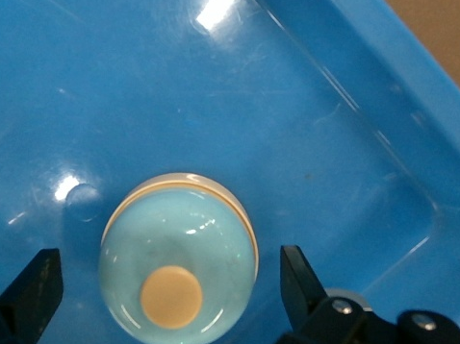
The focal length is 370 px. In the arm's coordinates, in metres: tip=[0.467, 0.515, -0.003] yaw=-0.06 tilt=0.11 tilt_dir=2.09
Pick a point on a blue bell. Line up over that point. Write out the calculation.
Blue bell: pixel (179, 268)
Where the gripper would land: (170, 254)
Error right in the image: about 0.008 m
Error up in the image: about 0.006 m (as if seen from straight overhead; perspective puts the point's pixel below the landing spot)
Image right, in the arm's axes = (cos(yaw), sin(yaw)) = (cos(-0.06), sin(-0.06)) = (0.998, -0.060)
Image up, in the arm's axes = (-sin(yaw), cos(yaw)) = (0.060, 0.998)
Move = error right * image right + error up * image up = 0.008 * (0.998, -0.060) + 0.006 * (0.060, 0.998) = (0.008, 0.006) m
New position = tip + move = (0.467, 0.515) + (0.008, 0.006) = (0.475, 0.521) m
Distance to move = sqrt(0.008^2 + 0.006^2) = 0.010 m
Lined up before the move (within 0.02 m)? 0.010 < 0.02, so yes
